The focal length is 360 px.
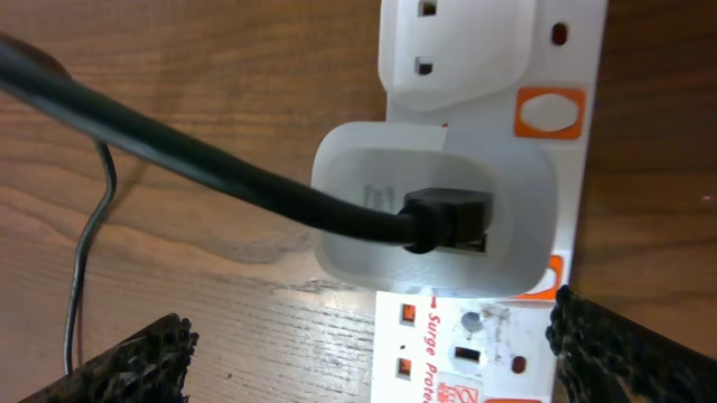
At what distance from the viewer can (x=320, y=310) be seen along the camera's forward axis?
0.179 meters

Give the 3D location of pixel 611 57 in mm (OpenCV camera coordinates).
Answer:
(90, -50, 126)

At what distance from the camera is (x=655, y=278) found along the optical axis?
13.1cm

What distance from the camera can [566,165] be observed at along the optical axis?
116 millimetres

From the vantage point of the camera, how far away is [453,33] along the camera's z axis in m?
0.115

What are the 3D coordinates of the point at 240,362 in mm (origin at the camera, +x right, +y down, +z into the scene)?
(-64, 90, 201)

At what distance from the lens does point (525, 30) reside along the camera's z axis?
108 millimetres

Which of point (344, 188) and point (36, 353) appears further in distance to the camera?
point (36, 353)

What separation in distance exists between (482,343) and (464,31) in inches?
4.14

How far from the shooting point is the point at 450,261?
9.6 cm

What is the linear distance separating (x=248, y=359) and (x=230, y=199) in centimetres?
8.9

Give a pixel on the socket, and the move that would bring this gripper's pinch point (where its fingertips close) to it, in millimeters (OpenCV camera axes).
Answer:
(494, 67), offset (43, -76, 18)

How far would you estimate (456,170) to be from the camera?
91mm

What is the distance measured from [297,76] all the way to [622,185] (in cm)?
13.8

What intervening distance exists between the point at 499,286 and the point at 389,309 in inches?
2.15

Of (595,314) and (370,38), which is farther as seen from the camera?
(370,38)

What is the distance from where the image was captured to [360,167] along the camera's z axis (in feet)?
0.334

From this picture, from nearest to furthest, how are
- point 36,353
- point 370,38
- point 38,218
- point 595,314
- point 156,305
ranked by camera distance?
point 595,314
point 370,38
point 156,305
point 38,218
point 36,353
